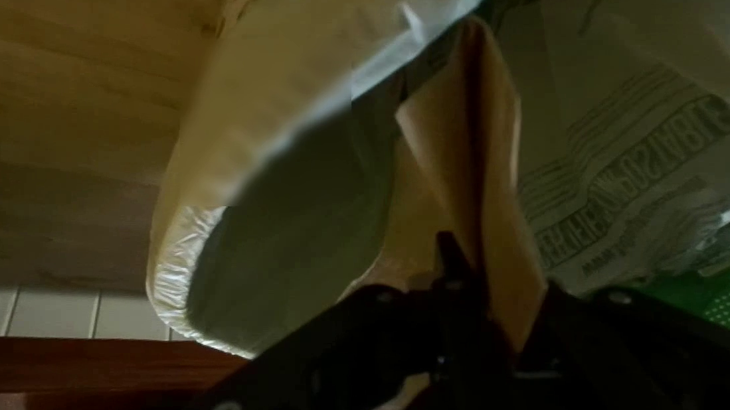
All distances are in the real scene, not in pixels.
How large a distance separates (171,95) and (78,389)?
0.24 metres

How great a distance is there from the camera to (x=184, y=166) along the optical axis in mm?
167

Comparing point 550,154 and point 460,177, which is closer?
point 460,177

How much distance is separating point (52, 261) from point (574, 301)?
532mm

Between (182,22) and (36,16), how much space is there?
0.279ft

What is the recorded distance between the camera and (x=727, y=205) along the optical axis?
0.20 meters

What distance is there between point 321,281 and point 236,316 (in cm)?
5.5

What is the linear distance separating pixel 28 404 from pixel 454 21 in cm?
42.6

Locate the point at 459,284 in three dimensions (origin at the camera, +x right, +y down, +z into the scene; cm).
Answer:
(2.5, 2.1, 12.6)

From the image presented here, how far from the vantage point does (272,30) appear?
0.460ft

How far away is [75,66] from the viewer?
1.122ft

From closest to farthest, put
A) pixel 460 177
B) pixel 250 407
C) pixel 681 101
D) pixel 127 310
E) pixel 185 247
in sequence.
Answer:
pixel 250 407, pixel 460 177, pixel 185 247, pixel 681 101, pixel 127 310

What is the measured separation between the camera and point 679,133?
208mm

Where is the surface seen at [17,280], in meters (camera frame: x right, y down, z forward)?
(-0.362, 0.080, 0.518)

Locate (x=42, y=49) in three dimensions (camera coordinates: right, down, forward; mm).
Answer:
(-212, -103, 329)

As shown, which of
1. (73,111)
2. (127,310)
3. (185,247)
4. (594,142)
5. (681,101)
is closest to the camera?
(185,247)

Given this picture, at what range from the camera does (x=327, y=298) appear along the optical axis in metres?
0.28

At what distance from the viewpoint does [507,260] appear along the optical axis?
0.13 m

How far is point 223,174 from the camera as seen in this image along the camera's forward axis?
15.6 cm

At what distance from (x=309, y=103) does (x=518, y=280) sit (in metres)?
0.07

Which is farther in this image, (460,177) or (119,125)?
(119,125)

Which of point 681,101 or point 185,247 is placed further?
point 681,101

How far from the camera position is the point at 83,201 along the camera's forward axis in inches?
17.46
